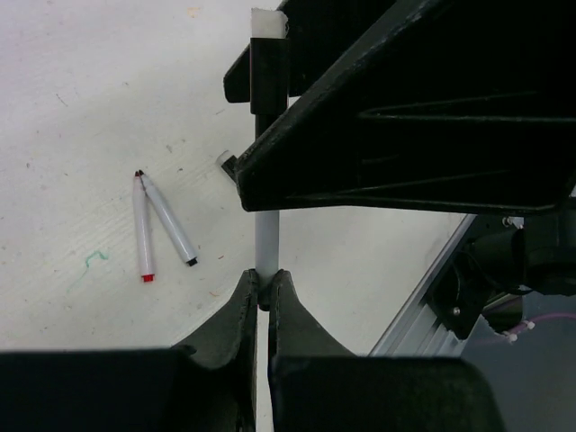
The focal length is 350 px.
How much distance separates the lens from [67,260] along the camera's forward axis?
248 mm

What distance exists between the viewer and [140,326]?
26.0 cm

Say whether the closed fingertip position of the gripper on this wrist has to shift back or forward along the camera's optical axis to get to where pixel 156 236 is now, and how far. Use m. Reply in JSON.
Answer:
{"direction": "forward", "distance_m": 0.131}

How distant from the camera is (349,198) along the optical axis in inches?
3.62

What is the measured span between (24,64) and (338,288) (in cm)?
32.1

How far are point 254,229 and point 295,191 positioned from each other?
0.23 m

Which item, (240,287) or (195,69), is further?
(195,69)

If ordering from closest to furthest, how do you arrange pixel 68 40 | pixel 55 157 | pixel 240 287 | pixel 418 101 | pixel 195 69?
pixel 418 101
pixel 240 287
pixel 55 157
pixel 68 40
pixel 195 69

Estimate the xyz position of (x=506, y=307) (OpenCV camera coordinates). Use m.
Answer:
(0.271, 0.113, 0.443)

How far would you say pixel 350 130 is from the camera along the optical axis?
8.2 centimetres

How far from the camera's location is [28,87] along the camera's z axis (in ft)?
0.86

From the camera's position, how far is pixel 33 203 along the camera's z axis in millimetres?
246

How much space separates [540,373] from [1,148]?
0.63 meters

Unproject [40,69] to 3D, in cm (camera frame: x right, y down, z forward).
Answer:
(-19.5, -11.5, 26.8)

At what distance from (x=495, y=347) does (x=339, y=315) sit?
234 mm

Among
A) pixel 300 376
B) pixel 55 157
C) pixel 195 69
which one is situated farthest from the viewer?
pixel 195 69

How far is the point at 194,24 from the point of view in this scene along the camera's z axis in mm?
339

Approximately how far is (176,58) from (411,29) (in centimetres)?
30.5

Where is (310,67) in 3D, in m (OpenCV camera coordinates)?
(0.008, -0.068, 0.157)

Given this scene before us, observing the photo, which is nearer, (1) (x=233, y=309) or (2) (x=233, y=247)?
(1) (x=233, y=309)

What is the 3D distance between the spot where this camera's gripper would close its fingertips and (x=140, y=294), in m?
0.16

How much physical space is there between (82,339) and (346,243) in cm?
24.2

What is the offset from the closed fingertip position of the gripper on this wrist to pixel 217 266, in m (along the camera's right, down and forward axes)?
(-0.056, 0.016, 0.148)

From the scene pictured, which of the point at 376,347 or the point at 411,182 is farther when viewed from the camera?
the point at 376,347

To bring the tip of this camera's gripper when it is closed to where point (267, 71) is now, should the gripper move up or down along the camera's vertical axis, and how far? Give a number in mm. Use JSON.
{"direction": "up", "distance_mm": 70}

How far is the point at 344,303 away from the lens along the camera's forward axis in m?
0.35

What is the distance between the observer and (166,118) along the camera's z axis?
30.5cm
